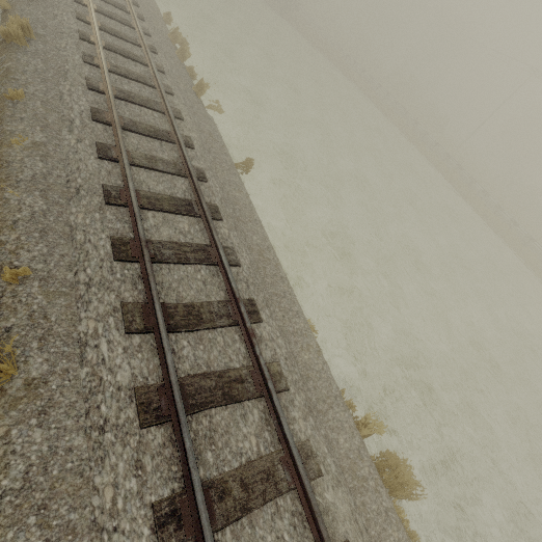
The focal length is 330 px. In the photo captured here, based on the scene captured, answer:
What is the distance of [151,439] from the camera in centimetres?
442

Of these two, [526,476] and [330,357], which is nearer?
[330,357]

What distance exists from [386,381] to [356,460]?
366 centimetres

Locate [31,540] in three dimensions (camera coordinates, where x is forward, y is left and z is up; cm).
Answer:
(350, 238, -270)

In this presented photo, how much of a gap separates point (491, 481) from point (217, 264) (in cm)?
914

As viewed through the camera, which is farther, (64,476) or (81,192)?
(81,192)

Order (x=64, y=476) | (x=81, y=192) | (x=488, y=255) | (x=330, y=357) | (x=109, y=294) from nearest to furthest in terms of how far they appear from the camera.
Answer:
(x=64, y=476)
(x=109, y=294)
(x=81, y=192)
(x=330, y=357)
(x=488, y=255)

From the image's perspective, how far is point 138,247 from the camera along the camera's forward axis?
622 cm

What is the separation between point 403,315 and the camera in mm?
11897

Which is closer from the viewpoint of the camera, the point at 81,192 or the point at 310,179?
the point at 81,192

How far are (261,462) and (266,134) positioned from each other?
14.9 m

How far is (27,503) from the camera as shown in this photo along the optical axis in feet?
12.0

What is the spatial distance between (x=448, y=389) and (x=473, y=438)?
1.46 metres

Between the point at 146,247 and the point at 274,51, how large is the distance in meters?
29.4

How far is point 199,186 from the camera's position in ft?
26.6

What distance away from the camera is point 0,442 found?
12.9ft

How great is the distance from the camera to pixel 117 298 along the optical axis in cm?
546

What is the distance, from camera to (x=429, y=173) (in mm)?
29812

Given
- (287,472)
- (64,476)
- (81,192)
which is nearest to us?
(64,476)

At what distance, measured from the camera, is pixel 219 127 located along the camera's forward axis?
46.4 ft

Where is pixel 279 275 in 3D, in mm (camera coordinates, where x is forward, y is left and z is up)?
(8128, -239, -113)
